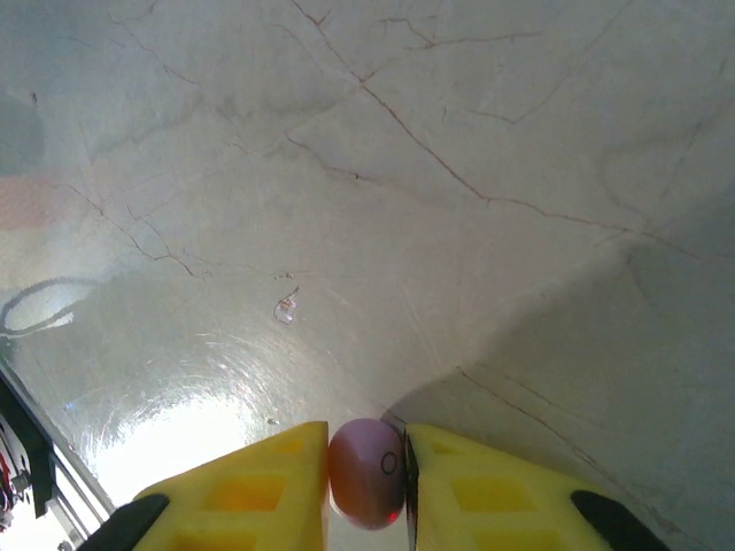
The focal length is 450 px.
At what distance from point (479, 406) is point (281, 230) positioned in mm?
56

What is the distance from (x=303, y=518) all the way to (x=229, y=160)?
80mm

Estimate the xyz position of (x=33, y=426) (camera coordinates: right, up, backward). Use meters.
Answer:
(-0.198, -0.090, -0.270)

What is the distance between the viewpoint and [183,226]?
0.125 meters

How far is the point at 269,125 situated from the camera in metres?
0.097

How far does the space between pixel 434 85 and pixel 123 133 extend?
103 millimetres

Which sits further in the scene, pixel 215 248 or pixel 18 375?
pixel 18 375

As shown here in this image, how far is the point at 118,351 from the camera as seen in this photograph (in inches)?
6.77

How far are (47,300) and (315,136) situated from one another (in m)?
0.182

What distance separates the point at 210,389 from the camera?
0.452 feet

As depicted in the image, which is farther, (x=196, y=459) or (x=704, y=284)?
(x=196, y=459)

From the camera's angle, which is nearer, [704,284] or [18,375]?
[704,284]

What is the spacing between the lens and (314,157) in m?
0.091

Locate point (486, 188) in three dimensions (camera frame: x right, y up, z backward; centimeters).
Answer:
(2.0, 1.4, -7.2)

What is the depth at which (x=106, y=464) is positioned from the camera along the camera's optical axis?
21.1 centimetres

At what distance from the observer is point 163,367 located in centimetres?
15.3

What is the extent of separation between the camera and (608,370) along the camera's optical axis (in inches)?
2.65
